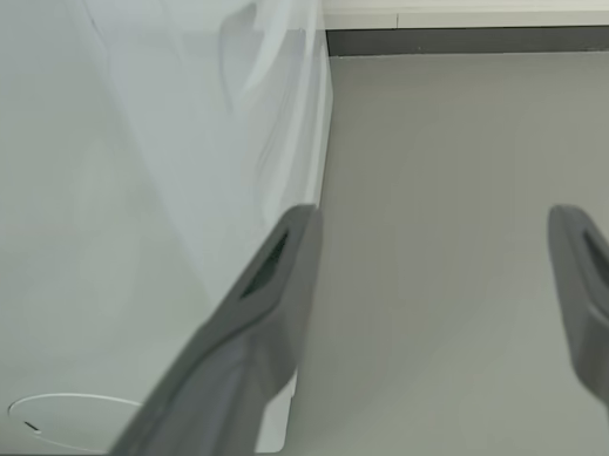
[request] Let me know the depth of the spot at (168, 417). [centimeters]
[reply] 7.5
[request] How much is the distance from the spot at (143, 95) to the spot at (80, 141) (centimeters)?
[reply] 2.8
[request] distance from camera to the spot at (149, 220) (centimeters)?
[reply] 25.9
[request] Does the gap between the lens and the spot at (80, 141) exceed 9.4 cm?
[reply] Yes.
